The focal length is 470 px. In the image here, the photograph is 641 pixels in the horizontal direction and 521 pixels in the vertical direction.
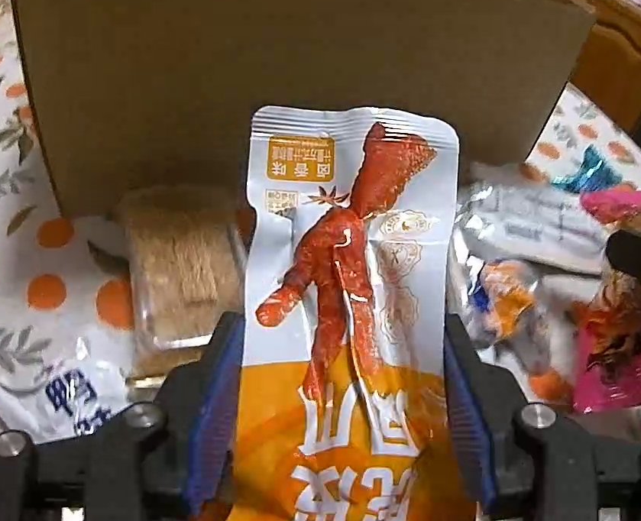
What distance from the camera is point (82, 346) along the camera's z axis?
0.587 ft

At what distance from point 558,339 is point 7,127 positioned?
357 millimetres

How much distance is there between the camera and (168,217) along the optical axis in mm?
206

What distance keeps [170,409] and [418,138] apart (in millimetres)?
103

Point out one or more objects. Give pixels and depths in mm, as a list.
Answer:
- open cardboard box (302, 79): 198 mm
- cracker tray (180, 270): 189 mm

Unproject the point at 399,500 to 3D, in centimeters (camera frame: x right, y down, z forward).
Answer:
(1.7, 5.5, 9.6)

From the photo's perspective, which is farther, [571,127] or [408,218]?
[571,127]

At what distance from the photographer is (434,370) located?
0.109 m

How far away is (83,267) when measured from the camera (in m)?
0.203

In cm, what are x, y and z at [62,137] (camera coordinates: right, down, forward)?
(-11.5, -5.1, 17.9)

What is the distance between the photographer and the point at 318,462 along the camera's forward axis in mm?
101

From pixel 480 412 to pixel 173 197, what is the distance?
0.576 ft

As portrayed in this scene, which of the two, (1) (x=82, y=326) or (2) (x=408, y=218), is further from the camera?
(1) (x=82, y=326)

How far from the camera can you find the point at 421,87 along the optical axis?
224mm

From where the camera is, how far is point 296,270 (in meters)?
0.122

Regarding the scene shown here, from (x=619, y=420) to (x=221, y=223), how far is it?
0.713 feet

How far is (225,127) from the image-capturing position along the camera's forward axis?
0.676ft
